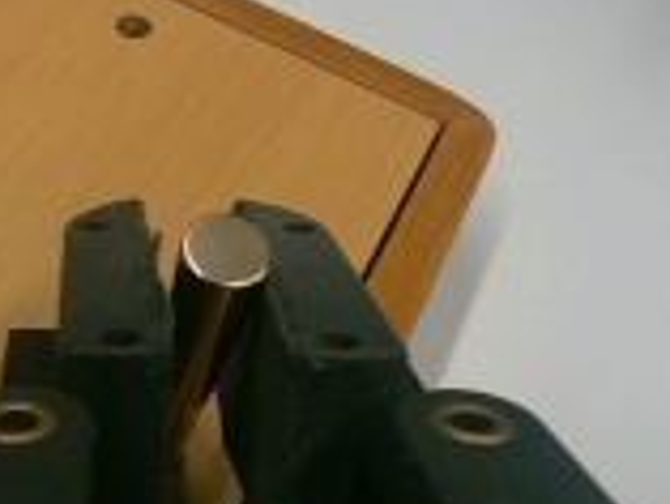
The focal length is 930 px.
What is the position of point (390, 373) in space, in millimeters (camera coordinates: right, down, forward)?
(4, 10, 81)

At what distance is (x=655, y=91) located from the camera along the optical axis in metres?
0.233

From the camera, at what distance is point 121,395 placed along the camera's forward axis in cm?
7.6

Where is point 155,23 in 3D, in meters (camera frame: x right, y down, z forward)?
(-0.033, -0.041, 0.167)

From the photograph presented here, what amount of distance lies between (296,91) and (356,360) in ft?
0.307

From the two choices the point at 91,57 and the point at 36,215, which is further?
the point at 91,57

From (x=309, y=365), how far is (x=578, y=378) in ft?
0.331

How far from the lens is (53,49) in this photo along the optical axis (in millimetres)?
156

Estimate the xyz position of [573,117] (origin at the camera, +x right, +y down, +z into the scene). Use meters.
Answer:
(0.050, -0.028, 0.219)

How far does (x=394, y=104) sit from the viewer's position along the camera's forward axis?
0.171 meters

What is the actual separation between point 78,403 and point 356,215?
0.081m

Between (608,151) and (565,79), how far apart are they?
0.076ft

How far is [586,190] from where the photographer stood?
204mm

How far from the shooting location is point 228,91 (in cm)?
16.1

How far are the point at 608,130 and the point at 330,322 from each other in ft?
0.490

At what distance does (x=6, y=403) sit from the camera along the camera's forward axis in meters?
0.070

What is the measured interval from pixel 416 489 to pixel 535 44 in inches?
7.06

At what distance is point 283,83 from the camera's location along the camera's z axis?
0.546 feet

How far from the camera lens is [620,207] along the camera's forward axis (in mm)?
204
